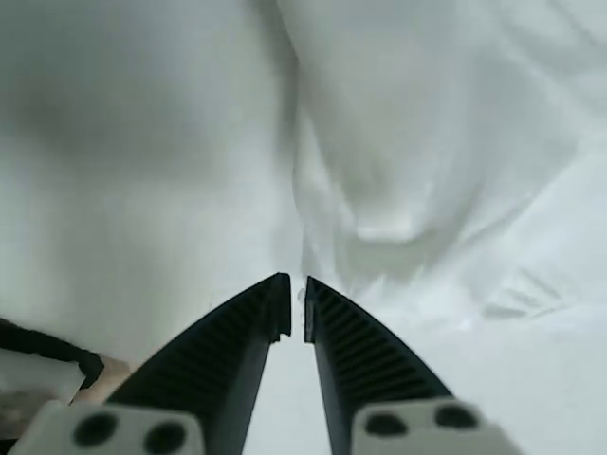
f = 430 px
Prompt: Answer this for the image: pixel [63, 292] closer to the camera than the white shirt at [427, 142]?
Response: No

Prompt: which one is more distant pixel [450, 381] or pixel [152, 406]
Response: pixel [450, 381]

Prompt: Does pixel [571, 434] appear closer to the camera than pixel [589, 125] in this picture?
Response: No

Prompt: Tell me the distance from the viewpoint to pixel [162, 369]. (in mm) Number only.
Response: 90

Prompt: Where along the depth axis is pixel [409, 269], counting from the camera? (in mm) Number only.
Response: 172

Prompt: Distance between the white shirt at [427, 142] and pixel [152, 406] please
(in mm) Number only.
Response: 118

